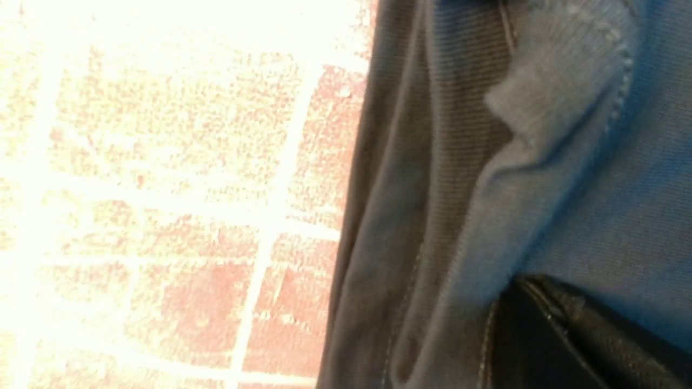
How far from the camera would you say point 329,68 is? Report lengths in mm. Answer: 100 mm or so.
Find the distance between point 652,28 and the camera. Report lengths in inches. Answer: It's roughly 3.6 in from the lens.
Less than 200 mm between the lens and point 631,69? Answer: Yes
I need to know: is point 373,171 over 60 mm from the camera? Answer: Yes
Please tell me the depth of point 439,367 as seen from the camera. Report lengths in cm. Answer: 10.7 cm from the camera.
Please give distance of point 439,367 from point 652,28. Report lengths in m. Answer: Approximately 0.080 m.
